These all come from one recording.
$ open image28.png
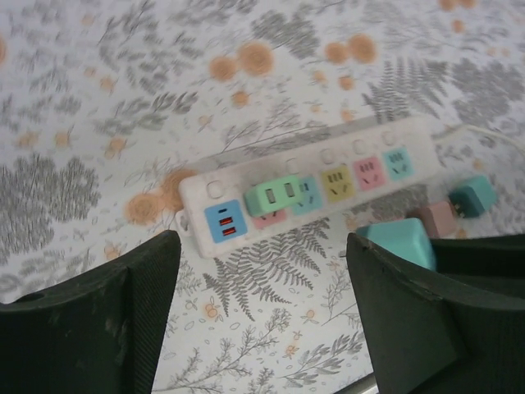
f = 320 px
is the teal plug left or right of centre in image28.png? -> Right.
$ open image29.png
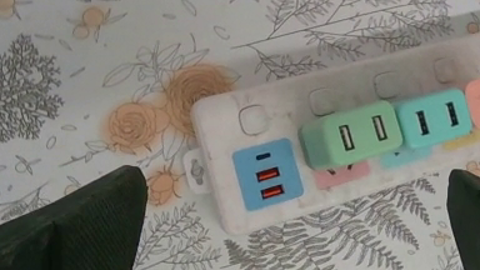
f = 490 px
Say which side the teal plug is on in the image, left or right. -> Right.
